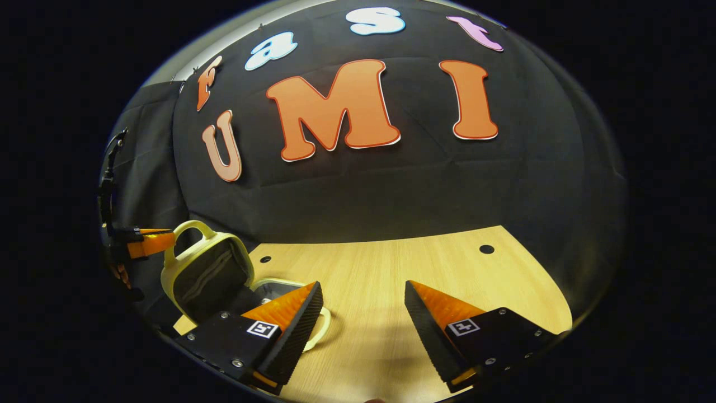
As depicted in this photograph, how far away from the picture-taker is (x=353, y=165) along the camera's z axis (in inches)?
19.76

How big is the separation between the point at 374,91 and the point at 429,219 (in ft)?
1.582

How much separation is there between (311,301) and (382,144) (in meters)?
0.448

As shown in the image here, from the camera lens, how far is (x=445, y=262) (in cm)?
47.9

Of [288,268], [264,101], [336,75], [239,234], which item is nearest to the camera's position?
[336,75]

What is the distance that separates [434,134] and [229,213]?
2.870ft

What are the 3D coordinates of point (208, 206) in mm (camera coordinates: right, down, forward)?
(-756, -5, 661)

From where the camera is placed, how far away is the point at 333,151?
483mm

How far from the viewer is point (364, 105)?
0.400 metres

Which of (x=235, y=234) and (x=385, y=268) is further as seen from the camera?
(x=235, y=234)

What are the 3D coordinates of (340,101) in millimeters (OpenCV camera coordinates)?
(-50, -320, 399)

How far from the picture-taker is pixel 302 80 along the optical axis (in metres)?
0.372

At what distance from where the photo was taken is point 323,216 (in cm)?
61.9

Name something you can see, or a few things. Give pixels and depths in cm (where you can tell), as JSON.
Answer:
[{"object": "handle", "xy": [187, 229]}, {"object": "black cloth wall", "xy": [363, 196], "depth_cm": 55.5}, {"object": "wooden table", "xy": [380, 263], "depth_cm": 54.3}]

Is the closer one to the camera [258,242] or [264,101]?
[264,101]

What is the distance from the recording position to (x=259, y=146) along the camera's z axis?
0.490m

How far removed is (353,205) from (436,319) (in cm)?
51.1

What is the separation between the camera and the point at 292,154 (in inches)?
19.55
